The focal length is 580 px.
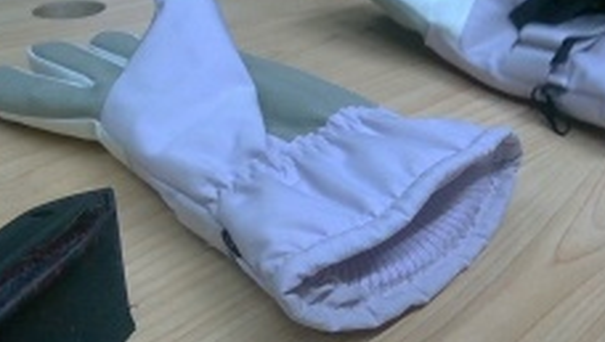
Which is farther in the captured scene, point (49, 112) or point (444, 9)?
point (444, 9)

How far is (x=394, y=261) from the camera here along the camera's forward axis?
175 millimetres

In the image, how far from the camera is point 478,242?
0.193 metres

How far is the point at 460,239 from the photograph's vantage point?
7.52 inches

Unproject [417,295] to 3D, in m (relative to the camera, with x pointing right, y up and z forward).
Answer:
(0.036, -0.039, 0.175)

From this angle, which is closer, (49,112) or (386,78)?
(49,112)

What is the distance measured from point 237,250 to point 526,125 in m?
0.182

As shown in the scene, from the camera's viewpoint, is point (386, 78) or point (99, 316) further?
point (386, 78)

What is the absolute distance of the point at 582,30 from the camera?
0.956 ft

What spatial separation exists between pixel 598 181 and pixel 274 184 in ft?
0.488

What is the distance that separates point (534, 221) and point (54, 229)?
185 mm

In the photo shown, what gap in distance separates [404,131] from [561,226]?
7.5 cm

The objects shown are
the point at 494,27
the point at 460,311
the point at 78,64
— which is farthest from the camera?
the point at 494,27

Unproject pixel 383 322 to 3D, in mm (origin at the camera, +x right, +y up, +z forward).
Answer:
(24, -45, 166)

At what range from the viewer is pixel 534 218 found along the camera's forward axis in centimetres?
21.8

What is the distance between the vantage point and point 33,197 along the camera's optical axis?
23.3cm

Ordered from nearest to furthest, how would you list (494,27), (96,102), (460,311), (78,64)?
(460,311) < (96,102) < (78,64) < (494,27)

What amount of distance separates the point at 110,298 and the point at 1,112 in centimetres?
22.2

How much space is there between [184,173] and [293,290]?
0.216 feet

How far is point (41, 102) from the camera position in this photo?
0.260 meters

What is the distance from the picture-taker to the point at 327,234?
15.9 centimetres

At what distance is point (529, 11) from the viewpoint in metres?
0.310

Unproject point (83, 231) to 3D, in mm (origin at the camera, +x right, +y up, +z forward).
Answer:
(-30, -8, 82)
